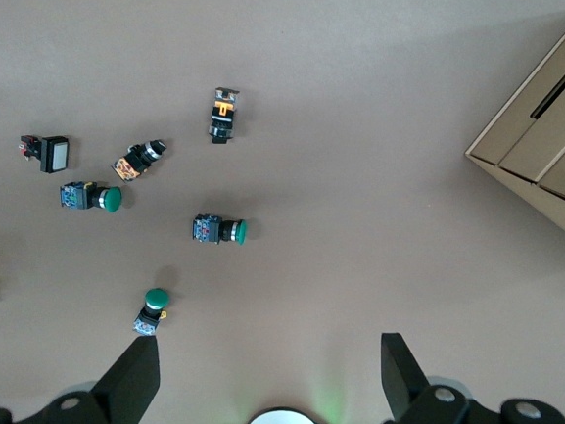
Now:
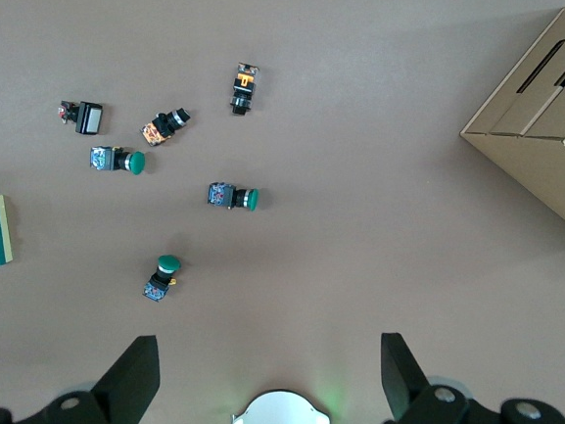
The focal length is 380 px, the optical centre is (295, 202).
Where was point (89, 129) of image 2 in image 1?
[56, 167]
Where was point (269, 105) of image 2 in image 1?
[253, 130]
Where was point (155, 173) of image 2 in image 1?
[132, 208]
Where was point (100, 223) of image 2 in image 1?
[81, 260]
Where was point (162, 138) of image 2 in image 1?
[136, 173]
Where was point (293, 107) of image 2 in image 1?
[279, 131]
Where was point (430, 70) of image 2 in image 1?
[432, 84]
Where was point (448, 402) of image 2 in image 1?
on the gripper
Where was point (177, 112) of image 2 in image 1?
[151, 144]
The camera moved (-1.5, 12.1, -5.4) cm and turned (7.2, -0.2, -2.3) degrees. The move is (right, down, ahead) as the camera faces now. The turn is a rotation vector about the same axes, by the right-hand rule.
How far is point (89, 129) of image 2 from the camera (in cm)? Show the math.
Match in image 1: (56, 167)
Lens distortion: small
With the camera's turn undone = (56, 167) rotated by (-7.2, 0.2, 2.3) degrees = (60, 205)
Disparity in y = 205 - 129 = 76 px
Pixels from centre = 205 - 202 = 3 px
Depth = (focal length * move down - pixels from centre * move ahead) / disparity = (380 * 12.1 - 3 * (-5.4)) / 76 = (4598 - (-16.2)) / 76 = 4614.2 / 76 = 60.7 cm
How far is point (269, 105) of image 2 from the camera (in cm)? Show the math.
Match in image 1: (253, 130)
Lens distortion: small
With the camera's turn undone = (253, 130) rotated by (-7.2, 0.2, 2.3) degrees = (257, 177)
Disparity in y = 177 - 105 = 72 px
Pixels from centre = 177 - 202 = -25 px
Depth = (focal length * move down - pixels from centre * move ahead) / disparity = (380 * 12.1 - (-25) * (-5.4)) / 72 = (4598 - 135) / 72 = 4463 / 72 = 62.0 cm
